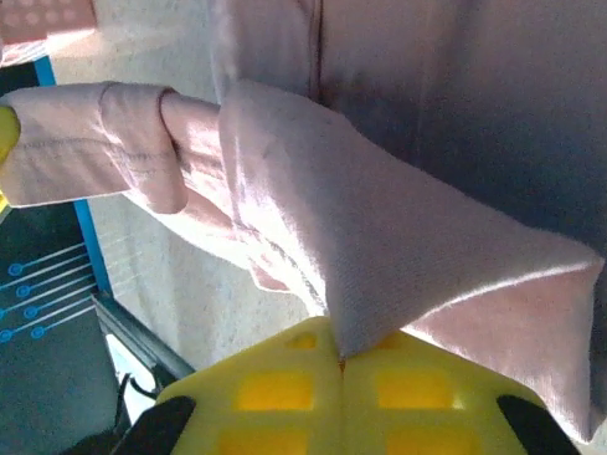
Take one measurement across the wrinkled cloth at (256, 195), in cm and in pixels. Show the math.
Real span ≈ 24.9 cm
Opposite edges: (23, 89), (588, 347)
Span in the image = √((588 - 23)² + (347 - 89)²) = 621 px
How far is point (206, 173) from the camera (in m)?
0.191
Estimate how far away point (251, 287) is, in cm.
38.5
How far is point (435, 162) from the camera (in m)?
0.223
